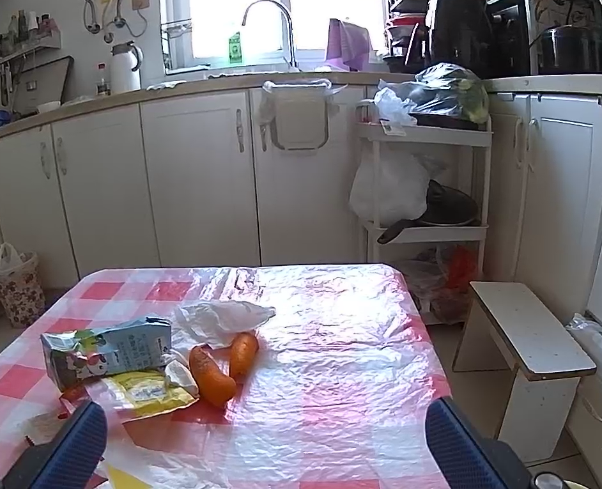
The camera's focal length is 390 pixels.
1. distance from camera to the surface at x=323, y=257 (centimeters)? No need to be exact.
134
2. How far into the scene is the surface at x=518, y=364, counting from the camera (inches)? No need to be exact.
24
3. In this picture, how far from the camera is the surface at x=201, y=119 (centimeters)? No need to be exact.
121
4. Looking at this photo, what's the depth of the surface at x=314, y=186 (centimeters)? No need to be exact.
126
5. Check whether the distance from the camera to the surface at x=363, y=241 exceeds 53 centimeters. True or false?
true
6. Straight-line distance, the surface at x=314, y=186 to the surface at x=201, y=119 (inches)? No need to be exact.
17
